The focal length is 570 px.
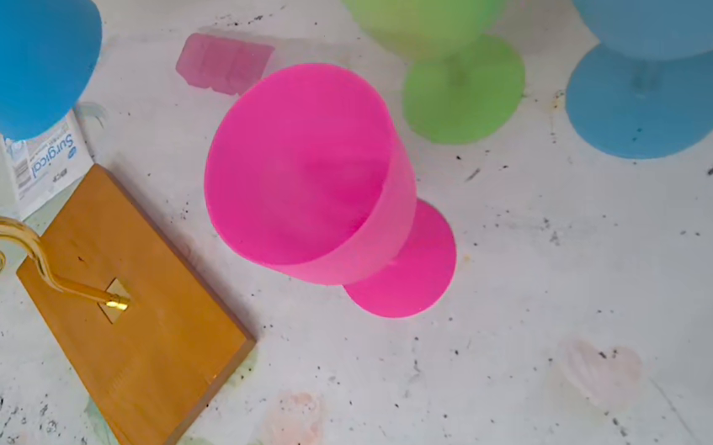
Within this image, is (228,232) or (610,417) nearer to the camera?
(228,232)

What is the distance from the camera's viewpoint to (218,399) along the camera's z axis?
39.2 centimetres

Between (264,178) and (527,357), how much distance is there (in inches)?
7.08

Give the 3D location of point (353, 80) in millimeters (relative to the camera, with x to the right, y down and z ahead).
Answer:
(-3, -53, 234)

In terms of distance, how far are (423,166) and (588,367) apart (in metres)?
0.141

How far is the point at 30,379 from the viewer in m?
0.443

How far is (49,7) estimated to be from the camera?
0.778ft

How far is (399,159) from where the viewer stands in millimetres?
228

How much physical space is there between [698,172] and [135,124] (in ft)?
1.301

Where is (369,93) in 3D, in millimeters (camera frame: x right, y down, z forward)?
(3, -47, 231)

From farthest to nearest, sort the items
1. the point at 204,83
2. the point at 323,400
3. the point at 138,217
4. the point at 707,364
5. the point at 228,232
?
the point at 204,83 → the point at 138,217 → the point at 323,400 → the point at 707,364 → the point at 228,232

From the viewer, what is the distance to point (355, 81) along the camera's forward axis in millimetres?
234

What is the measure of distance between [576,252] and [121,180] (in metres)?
0.346

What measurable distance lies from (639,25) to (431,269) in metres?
0.172

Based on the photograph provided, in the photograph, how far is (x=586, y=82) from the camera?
14.82 inches

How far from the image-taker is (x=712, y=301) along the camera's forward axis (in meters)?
0.335

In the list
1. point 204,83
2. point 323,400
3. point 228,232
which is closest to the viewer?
point 228,232

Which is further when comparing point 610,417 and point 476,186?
point 476,186

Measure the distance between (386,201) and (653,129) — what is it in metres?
0.207

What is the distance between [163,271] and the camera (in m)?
0.407

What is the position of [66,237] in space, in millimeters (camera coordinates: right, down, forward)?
(-249, 13, 444)

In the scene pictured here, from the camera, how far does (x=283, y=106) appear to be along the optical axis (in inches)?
10.15
